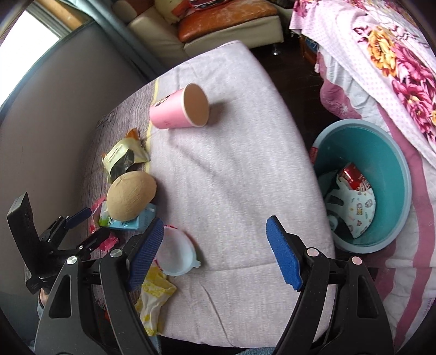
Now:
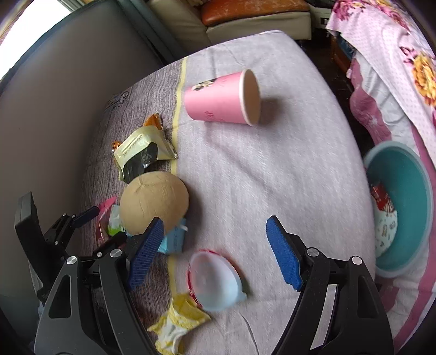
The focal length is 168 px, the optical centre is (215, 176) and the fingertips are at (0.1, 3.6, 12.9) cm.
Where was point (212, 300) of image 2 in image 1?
[175, 270]
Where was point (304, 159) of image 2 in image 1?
[242, 146]
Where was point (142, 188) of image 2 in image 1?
[121, 182]
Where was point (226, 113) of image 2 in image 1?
[178, 120]
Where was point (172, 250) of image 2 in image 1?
[143, 228]
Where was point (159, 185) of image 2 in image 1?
[132, 178]
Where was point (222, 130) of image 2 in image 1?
[180, 134]
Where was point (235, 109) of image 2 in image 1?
[182, 117]
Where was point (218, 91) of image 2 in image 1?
[169, 105]
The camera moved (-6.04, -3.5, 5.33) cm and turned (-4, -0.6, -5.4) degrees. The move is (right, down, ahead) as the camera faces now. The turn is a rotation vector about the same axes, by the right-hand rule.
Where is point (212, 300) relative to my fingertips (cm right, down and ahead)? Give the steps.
In image 1: (175, 270)
Lens distortion: too large to triangulate
Estimated depth ≈ 15.9 cm
Right of the camera ≈ -0.3 cm
Down from the camera ≈ 14.7 cm
From the fingertips = (right, down, depth) - fingertips = (-0.3, 14.7, 15.9) - (0.1, 3.6, 12.9) = (-0.4, 11.1, 3.0) cm
Would the fingertips close on that exact spot? no
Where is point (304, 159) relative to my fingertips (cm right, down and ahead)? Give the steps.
In image 1: (242, 146)
Lens distortion: too large to triangulate
Estimated depth ≈ 17.9 cm
Right of the camera ≈ 10.6 cm
Down from the camera ≈ -2.0 cm
From the fingertips = (right, down, depth) - fingertips = (10.6, -2.0, 17.9) - (0.1, 3.6, 12.9) = (10.5, -5.6, 5.0) cm
Would the fingertips close on that exact spot? no
